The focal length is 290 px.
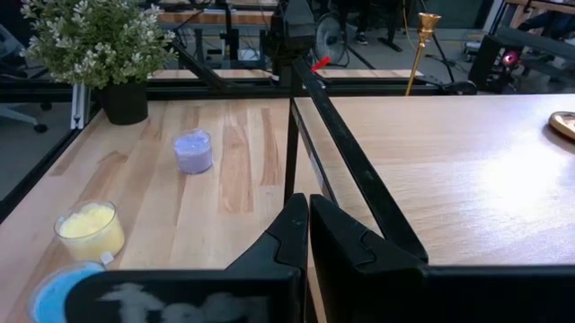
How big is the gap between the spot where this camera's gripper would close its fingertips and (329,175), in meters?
0.068

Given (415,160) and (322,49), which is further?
(322,49)

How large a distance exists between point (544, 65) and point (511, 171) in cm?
384.8

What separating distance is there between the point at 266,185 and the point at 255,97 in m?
0.277

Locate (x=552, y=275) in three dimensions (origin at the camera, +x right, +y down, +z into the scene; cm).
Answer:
(3.3, 1.4, 3.6)

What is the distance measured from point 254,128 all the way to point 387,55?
3.683 m

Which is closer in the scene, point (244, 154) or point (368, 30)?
point (244, 154)

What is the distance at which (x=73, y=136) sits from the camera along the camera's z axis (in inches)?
18.06

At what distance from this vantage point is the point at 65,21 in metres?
0.365

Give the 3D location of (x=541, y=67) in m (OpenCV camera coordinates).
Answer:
(2.603, -0.936, 2.961)

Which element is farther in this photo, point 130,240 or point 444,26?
point 444,26

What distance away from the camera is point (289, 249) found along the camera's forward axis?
0.217 ft

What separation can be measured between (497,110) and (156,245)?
1.161 ft

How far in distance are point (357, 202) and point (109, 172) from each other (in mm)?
364

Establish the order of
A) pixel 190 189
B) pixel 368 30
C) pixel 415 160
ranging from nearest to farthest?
pixel 415 160 → pixel 190 189 → pixel 368 30

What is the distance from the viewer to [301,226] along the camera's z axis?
0.078 metres

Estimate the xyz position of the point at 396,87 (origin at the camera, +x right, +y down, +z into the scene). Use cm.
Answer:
(25.2, -16.5, 66.8)

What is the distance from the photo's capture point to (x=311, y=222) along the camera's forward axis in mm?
94

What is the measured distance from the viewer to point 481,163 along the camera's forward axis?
192 millimetres

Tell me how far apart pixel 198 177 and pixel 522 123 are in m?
0.356

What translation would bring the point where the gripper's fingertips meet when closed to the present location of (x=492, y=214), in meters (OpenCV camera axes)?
(0.098, 0.011, 0.043)

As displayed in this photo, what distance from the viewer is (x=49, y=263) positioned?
277mm

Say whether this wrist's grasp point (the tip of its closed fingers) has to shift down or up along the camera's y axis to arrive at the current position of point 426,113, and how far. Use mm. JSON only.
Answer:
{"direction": "up", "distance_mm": 58}

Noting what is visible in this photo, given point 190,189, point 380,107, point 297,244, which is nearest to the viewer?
point 297,244

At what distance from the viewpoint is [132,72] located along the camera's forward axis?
1.300 ft

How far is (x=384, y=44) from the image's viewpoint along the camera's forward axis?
4.093 m

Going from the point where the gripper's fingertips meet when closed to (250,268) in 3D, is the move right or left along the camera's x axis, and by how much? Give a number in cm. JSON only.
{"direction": "left", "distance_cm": 1.8}
